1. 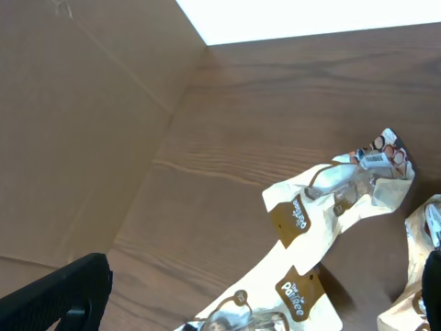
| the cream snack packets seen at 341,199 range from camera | 394 millimetres |
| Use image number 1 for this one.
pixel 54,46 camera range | 524 millimetres |
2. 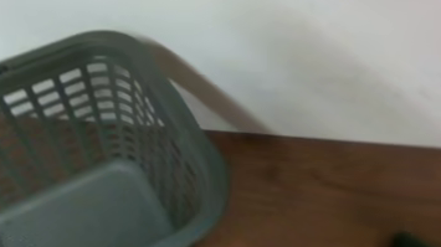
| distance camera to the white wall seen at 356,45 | 579 millimetres |
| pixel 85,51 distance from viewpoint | 502 millimetres |
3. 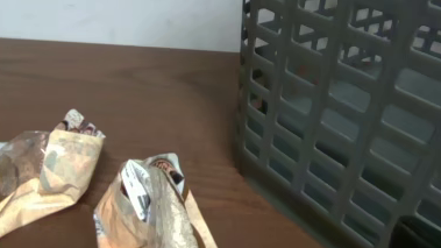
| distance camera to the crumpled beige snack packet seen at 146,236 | 249 millimetres |
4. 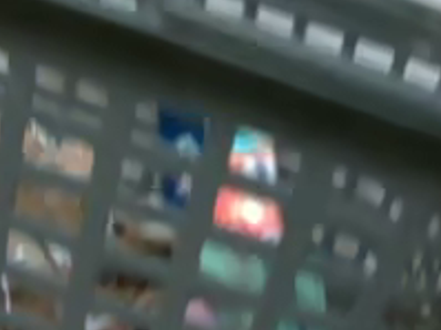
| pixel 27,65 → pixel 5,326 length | 115 millimetres |
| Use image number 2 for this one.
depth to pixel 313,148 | 743 millimetres |
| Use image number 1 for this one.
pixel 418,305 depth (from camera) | 292 millimetres |
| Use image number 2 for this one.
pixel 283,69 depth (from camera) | 623 millimetres |
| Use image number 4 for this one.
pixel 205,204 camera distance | 262 millimetres |
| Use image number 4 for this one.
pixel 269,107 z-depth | 235 millimetres |
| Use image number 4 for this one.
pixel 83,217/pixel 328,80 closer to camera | Pixel 328,80 |
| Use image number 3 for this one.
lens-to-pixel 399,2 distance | 194 millimetres |
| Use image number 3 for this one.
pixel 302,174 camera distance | 300 millimetres |
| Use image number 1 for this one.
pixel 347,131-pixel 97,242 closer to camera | Pixel 347,131 |
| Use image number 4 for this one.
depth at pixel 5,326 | 303 millimetres |
